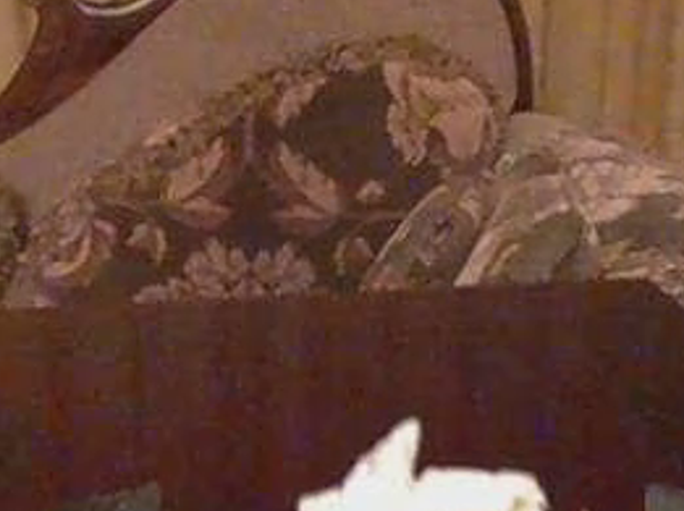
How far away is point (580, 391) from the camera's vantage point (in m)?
0.465

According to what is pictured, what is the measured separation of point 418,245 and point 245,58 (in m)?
0.591

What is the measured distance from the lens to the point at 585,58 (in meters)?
2.364

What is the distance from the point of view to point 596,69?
2.373 meters

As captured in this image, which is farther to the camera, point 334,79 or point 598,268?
point 334,79

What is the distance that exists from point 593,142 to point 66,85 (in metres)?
0.856

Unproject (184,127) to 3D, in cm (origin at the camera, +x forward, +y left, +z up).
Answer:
(150.0, 22.9, 18.7)

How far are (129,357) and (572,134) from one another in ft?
3.747

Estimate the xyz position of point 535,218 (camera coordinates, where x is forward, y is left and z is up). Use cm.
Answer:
(102.1, -19.3, 3.7)

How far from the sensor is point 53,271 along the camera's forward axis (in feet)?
4.801

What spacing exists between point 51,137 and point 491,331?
1289 mm

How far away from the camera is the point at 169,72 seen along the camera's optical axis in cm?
165.1

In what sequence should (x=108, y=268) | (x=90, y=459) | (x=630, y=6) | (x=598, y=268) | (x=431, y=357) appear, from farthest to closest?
(x=630, y=6)
(x=108, y=268)
(x=598, y=268)
(x=431, y=357)
(x=90, y=459)

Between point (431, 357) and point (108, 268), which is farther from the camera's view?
point (108, 268)

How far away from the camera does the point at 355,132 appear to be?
1.473 metres

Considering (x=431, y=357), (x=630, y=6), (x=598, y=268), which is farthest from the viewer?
(x=630, y=6)

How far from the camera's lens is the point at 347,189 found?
1474 millimetres

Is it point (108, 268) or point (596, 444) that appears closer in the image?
point (596, 444)

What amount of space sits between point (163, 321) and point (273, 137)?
945 mm

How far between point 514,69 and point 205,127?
57.0cm

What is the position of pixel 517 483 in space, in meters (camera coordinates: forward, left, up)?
(0.383, -0.066, -0.086)

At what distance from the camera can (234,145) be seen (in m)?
1.477

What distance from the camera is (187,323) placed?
54.9 centimetres
